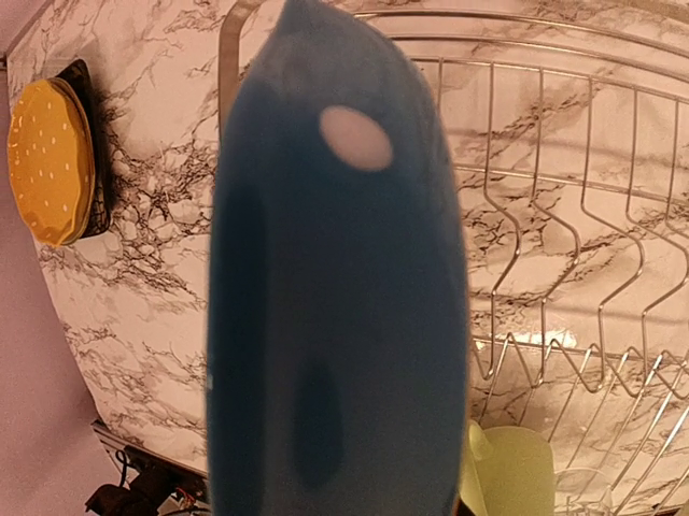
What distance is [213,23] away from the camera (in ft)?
0.829

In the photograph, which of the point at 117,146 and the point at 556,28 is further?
the point at 117,146

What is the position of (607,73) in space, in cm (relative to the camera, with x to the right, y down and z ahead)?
(17.1, -11.4, 17.1)

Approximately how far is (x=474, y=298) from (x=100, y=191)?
357 millimetres

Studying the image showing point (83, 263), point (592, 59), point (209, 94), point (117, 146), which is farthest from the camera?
point (83, 263)

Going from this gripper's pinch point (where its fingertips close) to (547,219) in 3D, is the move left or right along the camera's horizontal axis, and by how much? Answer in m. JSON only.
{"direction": "right", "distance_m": 0.135}

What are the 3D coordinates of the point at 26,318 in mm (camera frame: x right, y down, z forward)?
(-557, 114, 500)

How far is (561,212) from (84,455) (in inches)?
34.38

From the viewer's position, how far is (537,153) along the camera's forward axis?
0.205m

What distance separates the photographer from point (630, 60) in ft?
0.528

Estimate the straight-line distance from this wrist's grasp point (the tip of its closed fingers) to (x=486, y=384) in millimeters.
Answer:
212

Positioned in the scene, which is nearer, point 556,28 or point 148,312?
point 556,28

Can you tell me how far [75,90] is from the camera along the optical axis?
29.7 centimetres

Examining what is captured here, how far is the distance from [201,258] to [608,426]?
395mm

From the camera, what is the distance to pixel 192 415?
41.8 centimetres

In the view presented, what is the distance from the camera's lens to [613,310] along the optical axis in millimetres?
212

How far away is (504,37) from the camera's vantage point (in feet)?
0.620

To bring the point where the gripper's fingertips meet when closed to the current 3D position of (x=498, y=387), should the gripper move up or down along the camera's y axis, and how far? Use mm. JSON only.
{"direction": "down", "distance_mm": 53}

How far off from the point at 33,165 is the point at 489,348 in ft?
1.734

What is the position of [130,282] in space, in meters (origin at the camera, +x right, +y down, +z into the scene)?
(-0.235, 0.031, 0.381)

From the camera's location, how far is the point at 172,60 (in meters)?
0.276

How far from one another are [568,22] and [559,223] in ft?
0.436

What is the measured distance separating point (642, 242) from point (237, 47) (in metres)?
0.329

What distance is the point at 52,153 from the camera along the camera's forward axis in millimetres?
325

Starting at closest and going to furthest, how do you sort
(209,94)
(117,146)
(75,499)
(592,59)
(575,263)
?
(592,59) → (575,263) → (209,94) → (117,146) → (75,499)

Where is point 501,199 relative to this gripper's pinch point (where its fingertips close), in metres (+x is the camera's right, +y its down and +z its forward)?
(0.104, -0.087, 0.128)

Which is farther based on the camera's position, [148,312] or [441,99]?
[148,312]
